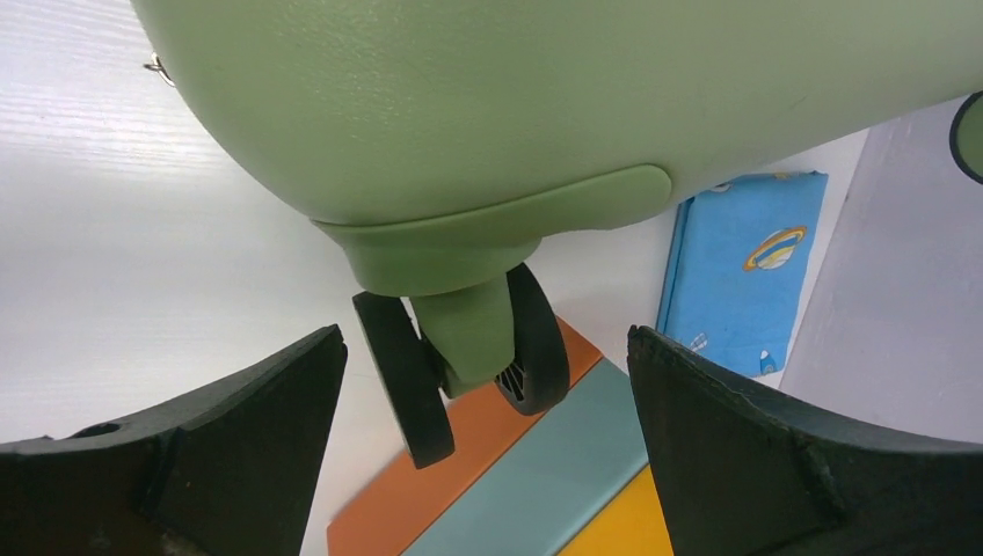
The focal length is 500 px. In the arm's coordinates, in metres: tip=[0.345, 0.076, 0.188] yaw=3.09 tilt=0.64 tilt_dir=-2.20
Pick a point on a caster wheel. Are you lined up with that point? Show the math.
Caster wheel: pixel (403, 364)
Where the gripper would land, going straight down: (483, 336)
Offset right in the picture ~ -0.026 m
Offset up in the picture ~ 0.003 m
Picture right, in the arm's axes = (cos(yaw), sin(yaw)) = (cos(3.09), sin(3.09)) = (-0.999, 0.052)
Picture up, in the arm's axes = (-sin(yaw), cos(yaw)) = (-0.052, -0.999)
Move = offset right * picture right + offset up * picture up = -0.026 * (-0.999, 0.052) + 0.003 * (-0.052, -0.999) = (0.026, -0.004) m
Goal = tip + move = (0.345, 0.076) + (0.026, -0.004) = (0.371, 0.072) m
Length of the move = sqrt(0.026**2 + (-0.004)**2) = 0.026 m
Lined up (within 0.02 m)? 0.026 >= 0.02, so no
